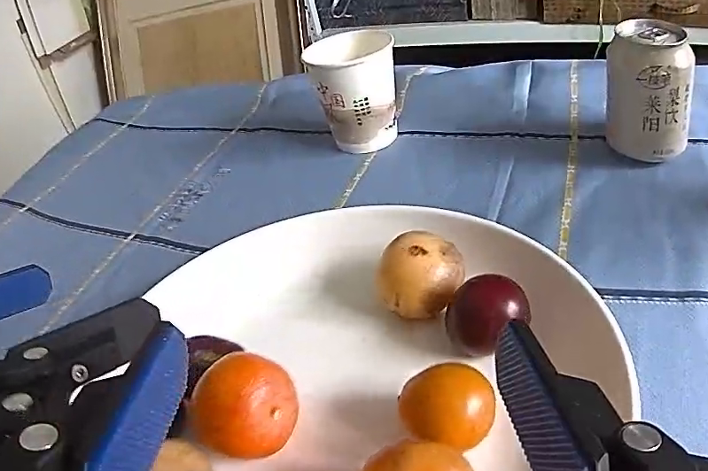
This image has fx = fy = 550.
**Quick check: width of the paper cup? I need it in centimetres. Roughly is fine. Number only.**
6

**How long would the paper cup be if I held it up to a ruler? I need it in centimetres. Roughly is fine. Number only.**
10

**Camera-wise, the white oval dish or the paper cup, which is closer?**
white oval dish

